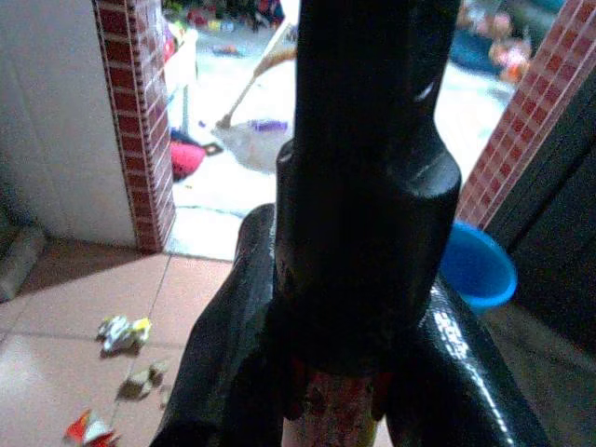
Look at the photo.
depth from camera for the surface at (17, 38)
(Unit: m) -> 0.686 m
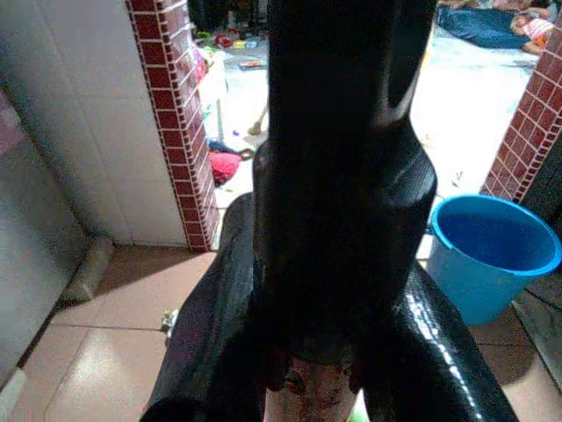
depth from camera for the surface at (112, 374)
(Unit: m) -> 0.827 m
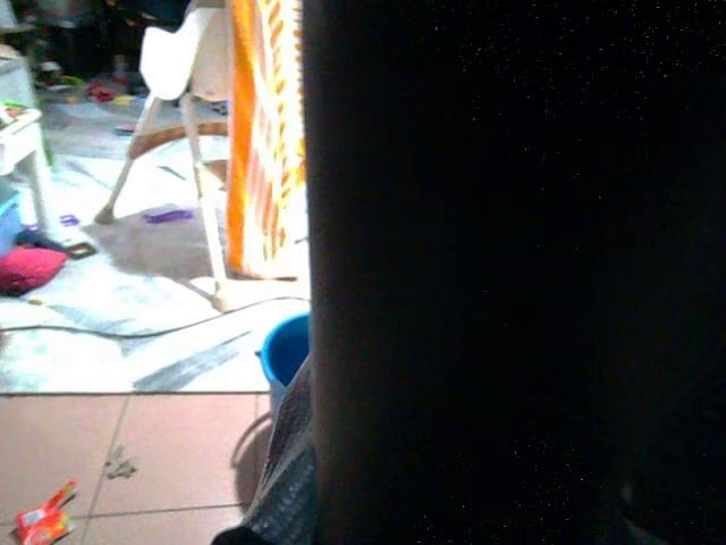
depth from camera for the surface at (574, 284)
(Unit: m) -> 0.062 m
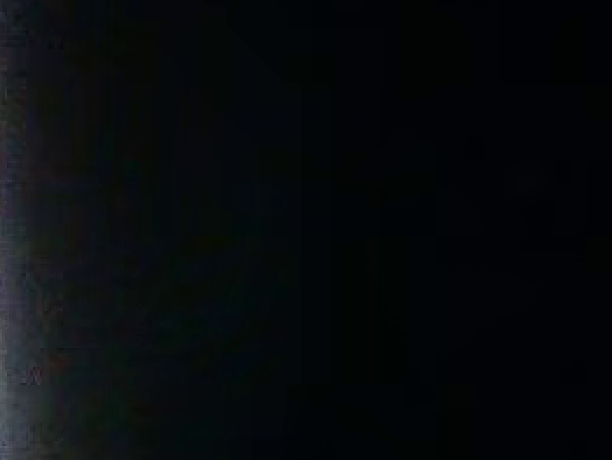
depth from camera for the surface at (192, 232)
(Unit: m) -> 0.060 m
